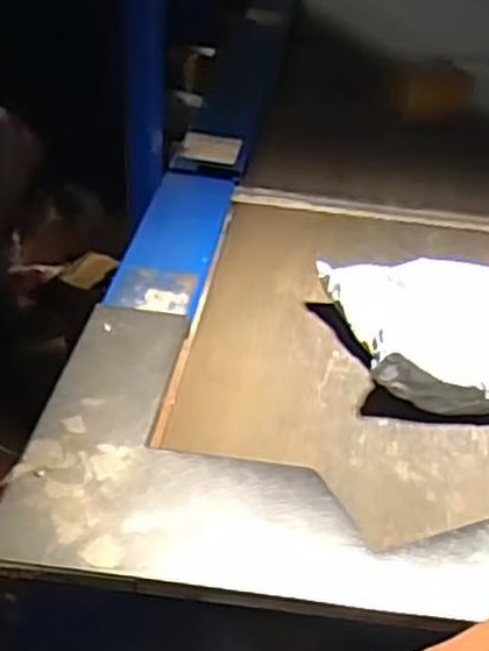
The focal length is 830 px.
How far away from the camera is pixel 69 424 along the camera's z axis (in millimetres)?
791

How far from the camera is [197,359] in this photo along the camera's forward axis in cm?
94.7

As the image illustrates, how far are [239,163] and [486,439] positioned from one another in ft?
2.24

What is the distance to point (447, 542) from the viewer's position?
2.276ft

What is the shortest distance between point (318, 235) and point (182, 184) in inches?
9.21

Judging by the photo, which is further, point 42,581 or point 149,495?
point 149,495

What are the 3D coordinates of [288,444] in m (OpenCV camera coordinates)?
(0.045, 0.122, 0.844)

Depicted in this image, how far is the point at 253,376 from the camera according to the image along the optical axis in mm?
935

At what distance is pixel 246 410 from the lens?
0.88m

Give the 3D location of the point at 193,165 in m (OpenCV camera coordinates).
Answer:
(-0.077, -0.241, 1.324)

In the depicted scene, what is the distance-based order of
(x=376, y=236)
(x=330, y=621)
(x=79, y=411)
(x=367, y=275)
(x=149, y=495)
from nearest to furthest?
(x=330, y=621), (x=149, y=495), (x=79, y=411), (x=367, y=275), (x=376, y=236)

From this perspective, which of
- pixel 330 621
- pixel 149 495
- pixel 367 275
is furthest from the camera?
pixel 367 275

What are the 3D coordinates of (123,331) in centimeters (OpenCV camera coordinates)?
(-13.2, 0.8, 92.2)

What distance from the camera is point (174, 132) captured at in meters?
2.58

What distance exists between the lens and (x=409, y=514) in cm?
76.2

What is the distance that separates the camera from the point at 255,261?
1.12 m

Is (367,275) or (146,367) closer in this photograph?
(146,367)

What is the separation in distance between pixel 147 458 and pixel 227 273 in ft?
1.25

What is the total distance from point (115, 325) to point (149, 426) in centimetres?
16.8

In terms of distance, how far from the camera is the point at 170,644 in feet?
2.27

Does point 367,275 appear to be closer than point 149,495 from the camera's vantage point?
No

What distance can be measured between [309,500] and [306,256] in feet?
1.59

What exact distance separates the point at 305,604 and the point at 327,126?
1071mm
